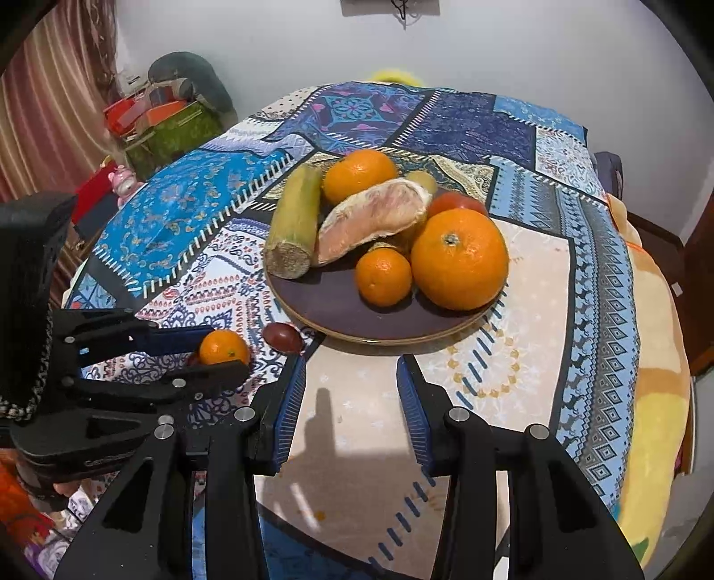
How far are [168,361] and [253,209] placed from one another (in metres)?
0.18

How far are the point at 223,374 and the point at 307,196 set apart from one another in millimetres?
143

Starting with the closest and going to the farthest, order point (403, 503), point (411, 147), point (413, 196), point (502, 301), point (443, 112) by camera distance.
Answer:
point (403, 503) → point (413, 196) → point (502, 301) → point (411, 147) → point (443, 112)

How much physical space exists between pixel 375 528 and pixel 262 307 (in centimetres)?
16.7

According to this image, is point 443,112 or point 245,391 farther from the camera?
point 443,112

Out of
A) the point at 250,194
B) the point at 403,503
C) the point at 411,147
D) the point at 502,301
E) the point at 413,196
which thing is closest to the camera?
the point at 403,503

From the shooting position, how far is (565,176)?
27.1cm

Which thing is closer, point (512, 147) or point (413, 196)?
point (413, 196)

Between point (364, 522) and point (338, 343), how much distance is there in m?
0.11

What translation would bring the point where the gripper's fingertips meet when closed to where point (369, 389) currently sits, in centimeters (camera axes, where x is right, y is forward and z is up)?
(1.1, 2.7, -1.8)

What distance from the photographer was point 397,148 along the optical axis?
1.121 ft

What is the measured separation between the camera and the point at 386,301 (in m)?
0.17

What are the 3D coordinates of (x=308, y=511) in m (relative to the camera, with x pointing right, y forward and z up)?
(-0.022, 0.113, -0.115)

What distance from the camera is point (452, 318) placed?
0.16 meters

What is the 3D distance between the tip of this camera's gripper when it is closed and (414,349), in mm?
54

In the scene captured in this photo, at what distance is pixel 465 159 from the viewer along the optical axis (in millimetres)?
306

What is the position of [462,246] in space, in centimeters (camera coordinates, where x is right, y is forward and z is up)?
(6.3, 14.2, 2.7)

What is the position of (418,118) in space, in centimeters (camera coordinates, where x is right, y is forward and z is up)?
(11.7, 38.7, 29.9)

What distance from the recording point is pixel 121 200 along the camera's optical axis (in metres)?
0.65

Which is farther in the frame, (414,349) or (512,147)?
(512,147)

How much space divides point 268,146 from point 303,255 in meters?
0.29

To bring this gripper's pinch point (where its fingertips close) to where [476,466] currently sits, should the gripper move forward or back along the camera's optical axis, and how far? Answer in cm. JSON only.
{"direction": "back", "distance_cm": 7.6}

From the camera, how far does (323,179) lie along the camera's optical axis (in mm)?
231

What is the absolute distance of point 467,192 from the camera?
0.27 meters

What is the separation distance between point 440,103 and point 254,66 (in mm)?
1179

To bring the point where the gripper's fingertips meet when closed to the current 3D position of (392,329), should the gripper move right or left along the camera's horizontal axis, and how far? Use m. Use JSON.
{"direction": "right", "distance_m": 0.025}

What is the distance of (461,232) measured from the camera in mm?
145
